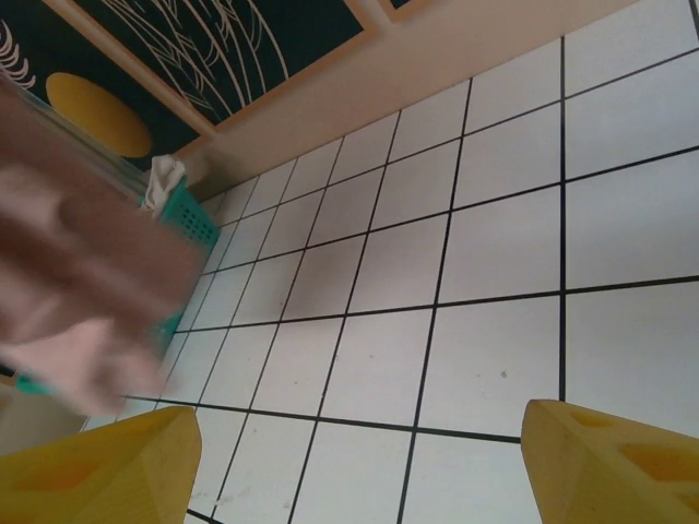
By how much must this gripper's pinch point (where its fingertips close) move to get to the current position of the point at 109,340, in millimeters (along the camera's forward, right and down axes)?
(108, -114, 0)

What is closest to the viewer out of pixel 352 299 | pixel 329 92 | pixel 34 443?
pixel 352 299

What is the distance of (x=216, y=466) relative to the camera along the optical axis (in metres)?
0.423

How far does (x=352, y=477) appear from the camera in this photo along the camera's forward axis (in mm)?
320

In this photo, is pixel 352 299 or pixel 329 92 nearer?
pixel 352 299

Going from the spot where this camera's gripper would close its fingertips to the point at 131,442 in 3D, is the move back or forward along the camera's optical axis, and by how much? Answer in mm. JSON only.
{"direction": "back", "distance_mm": 20}

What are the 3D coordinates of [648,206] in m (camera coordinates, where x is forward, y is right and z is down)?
(0.286, 0.200, -0.040)

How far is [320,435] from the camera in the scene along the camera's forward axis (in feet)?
1.186

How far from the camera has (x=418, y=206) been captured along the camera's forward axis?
0.437 meters

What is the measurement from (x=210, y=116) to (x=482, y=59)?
0.408 meters

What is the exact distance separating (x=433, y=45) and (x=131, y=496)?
514 millimetres

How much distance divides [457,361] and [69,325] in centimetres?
24.4

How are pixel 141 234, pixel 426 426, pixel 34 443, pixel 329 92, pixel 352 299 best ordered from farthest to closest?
pixel 34 443
pixel 329 92
pixel 352 299
pixel 426 426
pixel 141 234

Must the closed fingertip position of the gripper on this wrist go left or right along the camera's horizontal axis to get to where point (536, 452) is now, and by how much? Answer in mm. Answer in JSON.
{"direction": "right", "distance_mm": 35}

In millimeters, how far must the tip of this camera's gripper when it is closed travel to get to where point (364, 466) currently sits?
253

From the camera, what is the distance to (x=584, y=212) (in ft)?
1.030

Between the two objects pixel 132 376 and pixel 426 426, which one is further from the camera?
pixel 426 426

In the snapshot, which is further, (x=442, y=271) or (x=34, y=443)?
(x=34, y=443)

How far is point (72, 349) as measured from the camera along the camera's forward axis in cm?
19.7

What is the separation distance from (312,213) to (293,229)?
1.41 inches

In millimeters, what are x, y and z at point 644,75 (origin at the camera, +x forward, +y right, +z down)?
(343, 237, -153)

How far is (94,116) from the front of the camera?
2.386 feet

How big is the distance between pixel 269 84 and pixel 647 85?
1.423ft

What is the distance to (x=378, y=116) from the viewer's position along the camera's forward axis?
582mm

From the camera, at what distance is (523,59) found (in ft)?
1.488

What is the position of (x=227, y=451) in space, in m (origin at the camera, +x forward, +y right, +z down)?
(0.425, -0.120, 0.183)

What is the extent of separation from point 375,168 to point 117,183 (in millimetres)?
571
